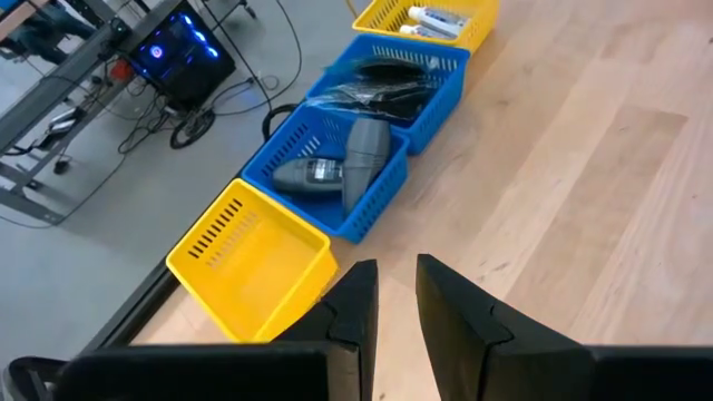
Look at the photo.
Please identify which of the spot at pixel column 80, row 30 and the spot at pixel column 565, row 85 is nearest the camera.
Pretty sure it's the spot at pixel column 565, row 85.

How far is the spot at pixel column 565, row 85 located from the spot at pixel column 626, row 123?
It comes to 71 millimeters.

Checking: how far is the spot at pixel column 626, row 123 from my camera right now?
The spot at pixel column 626, row 123 sits about 317 millimeters away.

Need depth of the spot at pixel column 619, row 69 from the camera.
Roughly 348 millimeters.

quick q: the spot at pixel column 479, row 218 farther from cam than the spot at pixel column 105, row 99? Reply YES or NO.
NO

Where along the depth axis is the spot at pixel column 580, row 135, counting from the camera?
Looks like 327 millimeters.

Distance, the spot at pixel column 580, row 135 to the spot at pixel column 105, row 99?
2747 millimeters

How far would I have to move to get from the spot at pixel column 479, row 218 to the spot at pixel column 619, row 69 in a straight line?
Just about 207 millimeters.

